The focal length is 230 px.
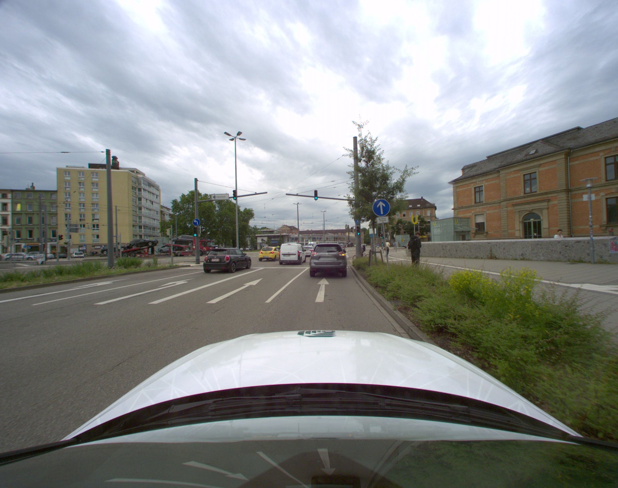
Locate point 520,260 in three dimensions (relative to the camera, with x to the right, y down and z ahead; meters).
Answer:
(12.82, 1.07, 14.33)

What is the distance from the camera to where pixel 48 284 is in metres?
8.83

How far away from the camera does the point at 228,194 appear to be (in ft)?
64.4

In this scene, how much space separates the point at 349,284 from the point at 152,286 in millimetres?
7491

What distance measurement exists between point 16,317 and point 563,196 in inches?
1578

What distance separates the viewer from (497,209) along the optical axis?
31.8 metres

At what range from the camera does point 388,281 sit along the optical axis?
6.91 metres

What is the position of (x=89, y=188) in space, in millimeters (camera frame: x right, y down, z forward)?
(-58582, -13982, 60471)

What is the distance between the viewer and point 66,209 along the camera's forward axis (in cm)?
5966

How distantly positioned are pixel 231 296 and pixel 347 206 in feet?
26.2

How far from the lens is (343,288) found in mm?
8172

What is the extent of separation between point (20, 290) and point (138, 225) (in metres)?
71.6

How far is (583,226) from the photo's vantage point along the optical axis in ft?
80.7

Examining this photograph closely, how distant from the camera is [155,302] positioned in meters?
6.26

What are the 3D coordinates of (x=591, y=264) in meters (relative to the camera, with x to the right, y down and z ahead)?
(12.94, 1.02, 10.76)

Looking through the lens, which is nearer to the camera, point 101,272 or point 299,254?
point 101,272

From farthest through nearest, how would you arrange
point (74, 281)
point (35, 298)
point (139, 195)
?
point (139, 195) → point (74, 281) → point (35, 298)

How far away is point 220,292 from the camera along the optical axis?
7539mm

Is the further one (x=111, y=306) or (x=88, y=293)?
(x=88, y=293)

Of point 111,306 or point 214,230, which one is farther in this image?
point 214,230

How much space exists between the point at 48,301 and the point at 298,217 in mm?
62669

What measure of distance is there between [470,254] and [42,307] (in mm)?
22550

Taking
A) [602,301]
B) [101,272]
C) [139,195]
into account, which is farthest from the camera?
[139,195]
